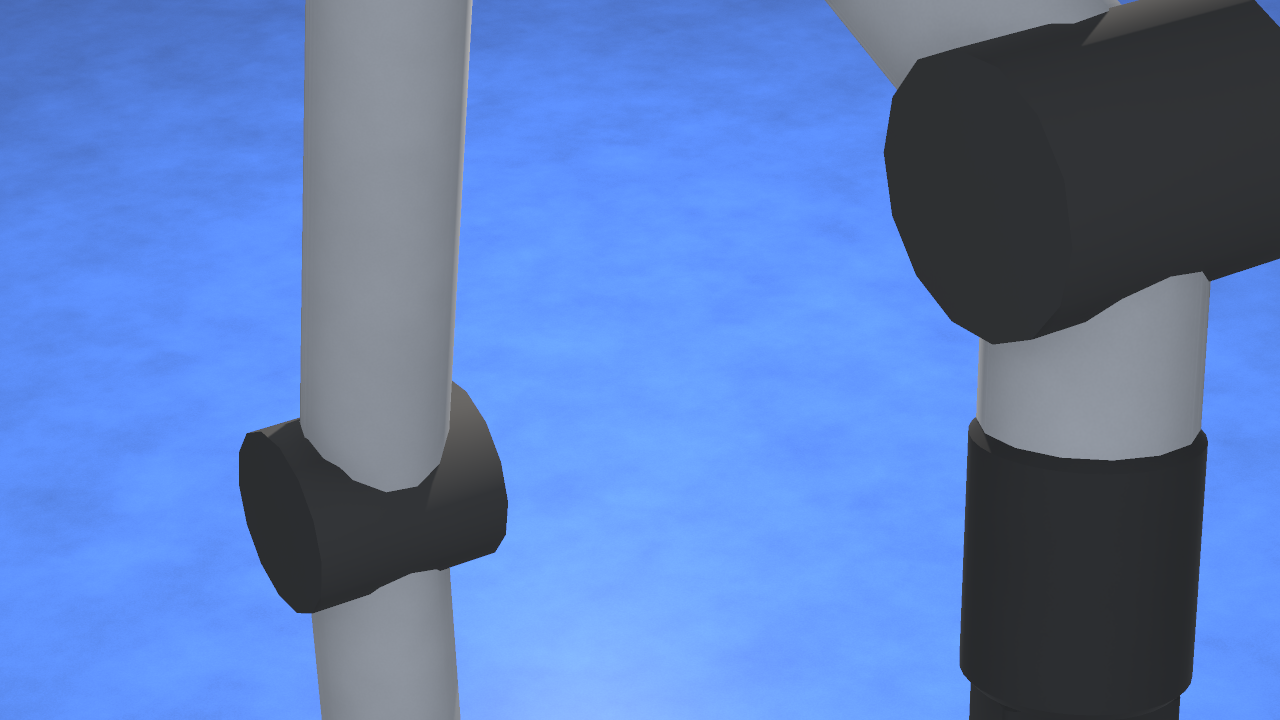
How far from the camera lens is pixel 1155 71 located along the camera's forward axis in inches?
26.97

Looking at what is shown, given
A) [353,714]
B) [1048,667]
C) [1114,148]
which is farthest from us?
[353,714]

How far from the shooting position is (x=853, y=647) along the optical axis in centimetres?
134.7

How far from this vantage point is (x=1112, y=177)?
0.67 m

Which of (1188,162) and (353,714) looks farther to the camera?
(353,714)

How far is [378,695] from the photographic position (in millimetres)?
1129

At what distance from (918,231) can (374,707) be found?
479mm

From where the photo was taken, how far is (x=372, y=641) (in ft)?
3.67

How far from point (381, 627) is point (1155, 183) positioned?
513mm

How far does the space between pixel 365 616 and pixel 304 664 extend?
9.66 inches

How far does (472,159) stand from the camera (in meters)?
1.90

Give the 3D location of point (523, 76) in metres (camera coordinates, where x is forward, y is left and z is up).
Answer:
(2.037, 0.084, 0.204)

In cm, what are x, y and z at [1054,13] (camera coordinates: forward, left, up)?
(70.2, -10.3, 8.6)

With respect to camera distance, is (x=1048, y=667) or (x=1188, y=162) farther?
(x=1048, y=667)

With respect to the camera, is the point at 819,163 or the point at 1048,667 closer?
the point at 1048,667

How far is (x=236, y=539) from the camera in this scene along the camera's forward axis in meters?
1.46

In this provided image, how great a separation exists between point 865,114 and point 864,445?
0.48m

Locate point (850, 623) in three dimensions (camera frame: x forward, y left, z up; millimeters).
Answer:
(1366, -102, -127)

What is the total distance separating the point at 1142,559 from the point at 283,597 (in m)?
0.49

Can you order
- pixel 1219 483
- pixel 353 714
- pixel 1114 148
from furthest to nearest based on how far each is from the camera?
pixel 1219 483
pixel 353 714
pixel 1114 148

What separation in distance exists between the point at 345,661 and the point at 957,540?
1.361 ft

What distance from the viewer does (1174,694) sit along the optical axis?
0.74 meters

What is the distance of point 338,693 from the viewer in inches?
44.72
